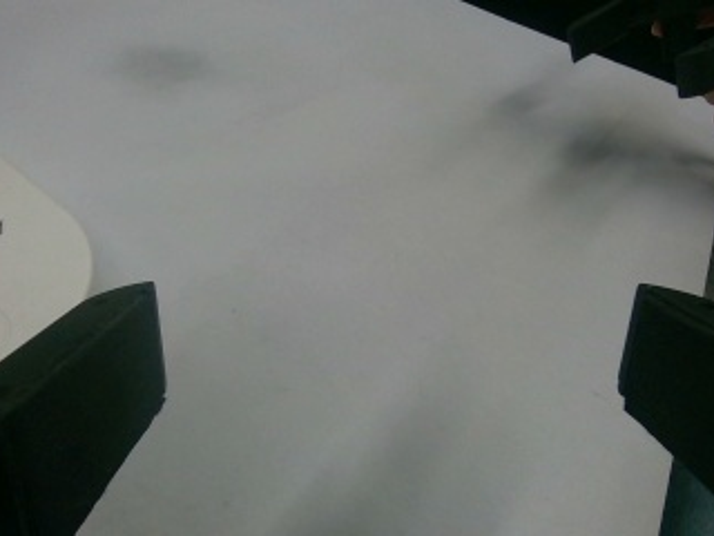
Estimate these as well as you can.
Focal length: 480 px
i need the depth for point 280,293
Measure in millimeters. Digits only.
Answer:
198
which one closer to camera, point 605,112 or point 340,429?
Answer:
point 340,429
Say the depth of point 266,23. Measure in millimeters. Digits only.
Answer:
395
